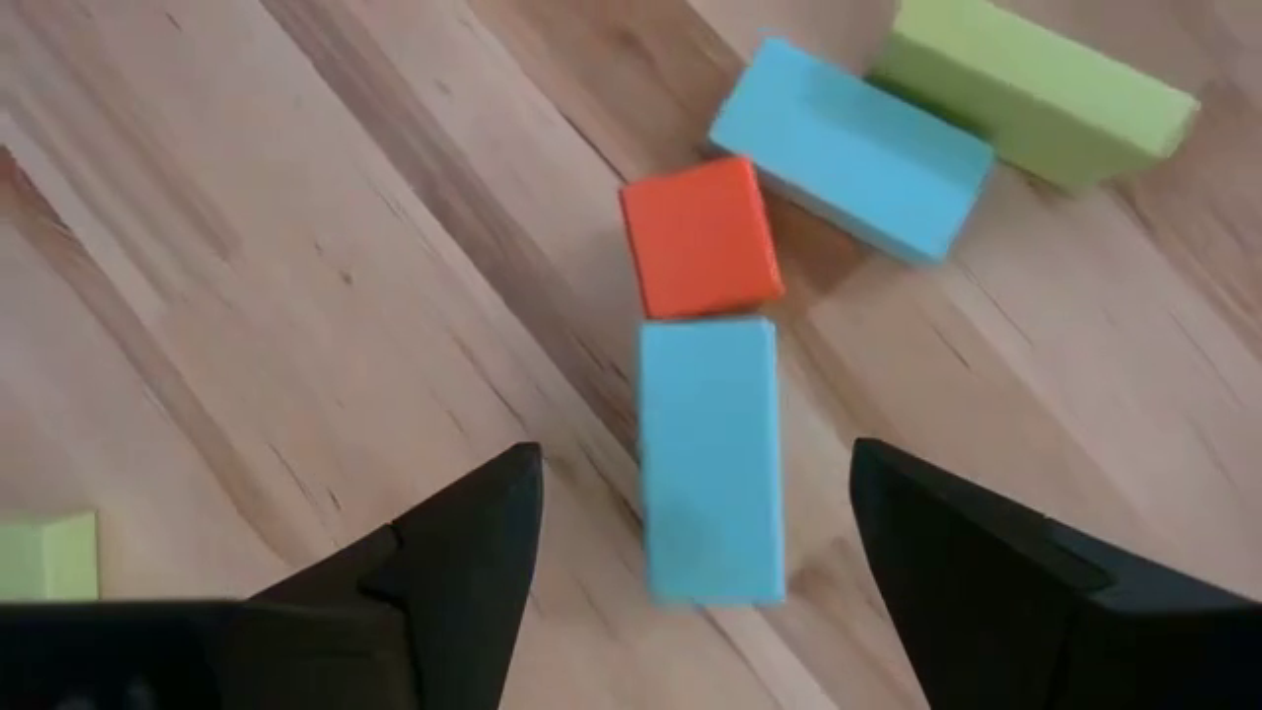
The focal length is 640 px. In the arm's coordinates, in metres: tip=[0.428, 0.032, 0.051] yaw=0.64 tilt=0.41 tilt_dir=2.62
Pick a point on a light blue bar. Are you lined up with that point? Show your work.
Light blue bar: pixel (712, 484)
Going straight down, the gripper lands at: (714, 447)
Offset right in the picture: about 0.000 m
Offset up in the picture: about -0.007 m
Picture right, in the arm's axes = (cos(yaw), sin(yaw)) = (cos(0.64), sin(0.64)) = (0.802, 0.597)
Picture up, in the arm's axes = (-sin(yaw), cos(yaw)) = (-0.597, 0.802)
Move = offset right * picture right + offset up * picture up = 0.000 * (0.802, 0.597) + (-0.007) * (-0.597, 0.802) = (0.004, -0.006) m
Target = tip + move = (0.428, 0.032) + (0.004, -0.006) = (0.432, 0.026) m
Length of the move = sqrt(0.004^2 + (-0.006)^2) = 0.007 m
Lined up (within 0.02 m)? 0.007 < 0.02, so yes
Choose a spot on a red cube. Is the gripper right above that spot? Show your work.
Red cube: pixel (695, 235)
Going straight down, the gripper lands at: (714, 447)
Offset right in the picture: about -0.004 m
Offset up in the picture: about 0.045 m
Picture right, in the arm's axes = (cos(yaw), sin(yaw)) = (cos(0.64), sin(0.64)) = (0.802, 0.597)
Picture up, in the arm's axes = (-sin(yaw), cos(yaw)) = (-0.597, 0.802)
Move = offset right * picture right + offset up * picture up = -0.004 * (0.802, 0.597) + 0.045 * (-0.597, 0.802) = (-0.030, 0.034) m
Target = tip + move = (0.428, 0.032) + (-0.030, 0.034) = (0.398, 0.066) m
Length of the move = sqrt((-0.030)^2 + 0.034^2) = 0.045 m
Lined up (within 0.02 m)? 0.045 >= 0.02, so no
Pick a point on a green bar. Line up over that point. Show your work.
Green bar: pixel (1036, 79)
Going straight down, the gripper lands at: (714, 447)
Offset right in the picture: about 0.065 m
Offset up in the picture: about 0.076 m
Picture right, in the arm's axes = (cos(yaw), sin(yaw)) = (cos(0.64), sin(0.64)) = (0.802, 0.597)
Picture up, in the arm's axes = (-sin(yaw), cos(yaw)) = (-0.597, 0.802)
Move = offset right * picture right + offset up * picture up = 0.065 * (0.802, 0.597) + 0.076 * (-0.597, 0.802) = (0.007, 0.100) m
Target = tip + move = (0.428, 0.032) + (0.007, 0.100) = (0.435, 0.132) m
Length of the move = sqrt(0.007^2 + 0.100^2) = 0.100 m
Lined up already (within 0.02 m)? 0.100 >= 0.02, so no
